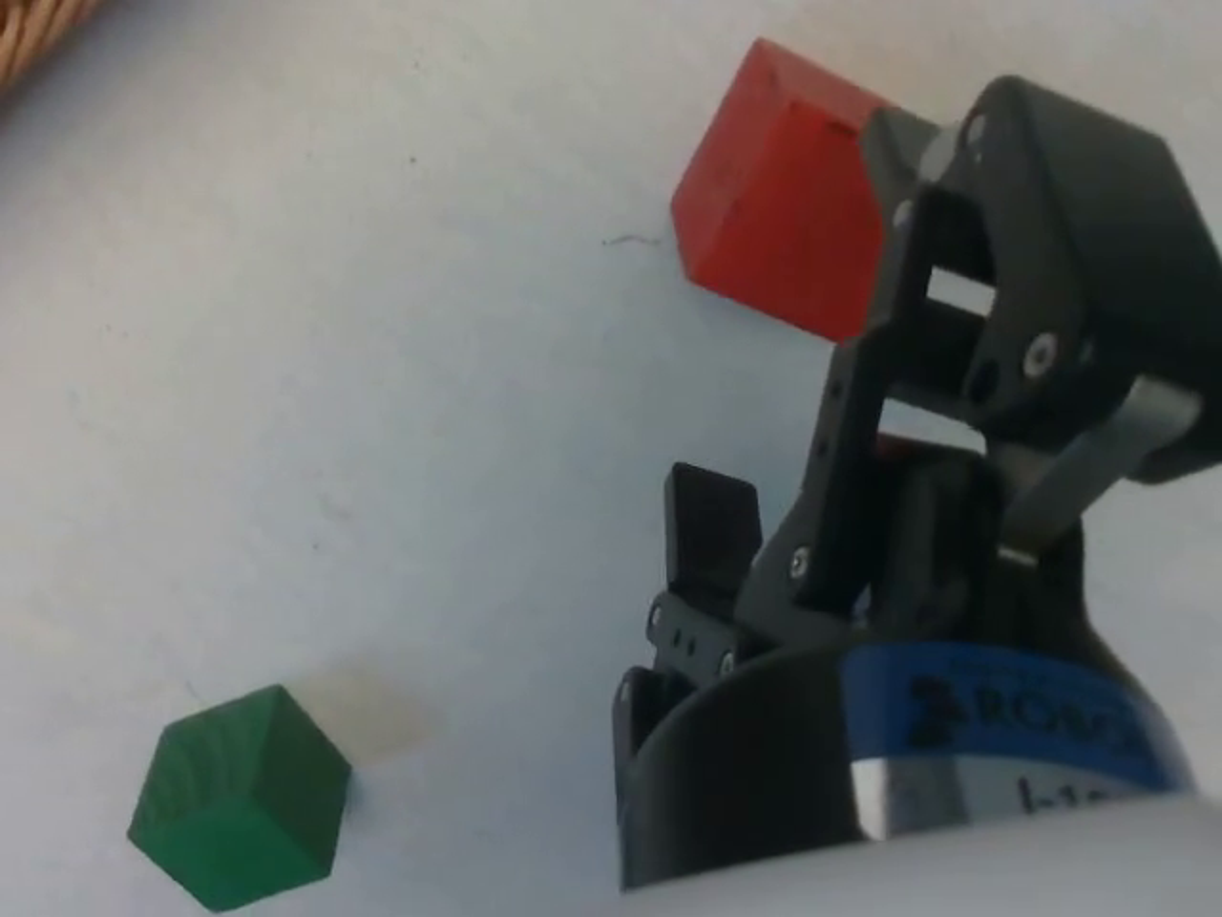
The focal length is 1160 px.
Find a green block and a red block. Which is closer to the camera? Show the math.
Green block: pixel (239, 810), depth ~ 38.2 cm
Red block: pixel (778, 224), depth ~ 27.0 cm
Depths: 27.0 < 38.2
Closer: red block
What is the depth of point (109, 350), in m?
0.338
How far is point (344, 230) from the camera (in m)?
0.320
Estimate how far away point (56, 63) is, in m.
0.291
